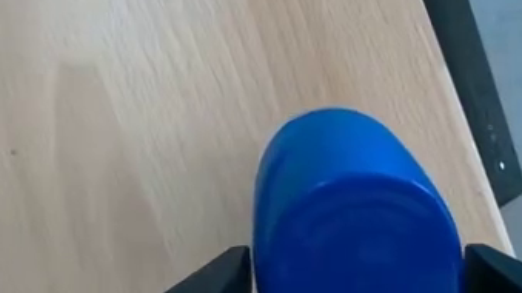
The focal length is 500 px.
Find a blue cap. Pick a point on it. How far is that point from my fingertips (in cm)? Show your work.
Where the fingertips would meet: at (364, 265), depth: about 10.9 cm
Blue cap: at (358, 247), depth: about 8.8 cm
Forward = object depth - fingertip depth = 8.8 - 10.9 = -2.1 cm
Right of the fingertips: about -0.3 cm
Down from the fingertips: about -0.7 cm
Distance = sqrt(forward^2 + right^2 + down^2) = sqrt((-2.1)^2 + (-0.3)^2 + (-0.7)^2) = 2.2 cm
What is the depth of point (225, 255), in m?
0.10
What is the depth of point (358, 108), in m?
0.18
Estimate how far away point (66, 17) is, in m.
0.17
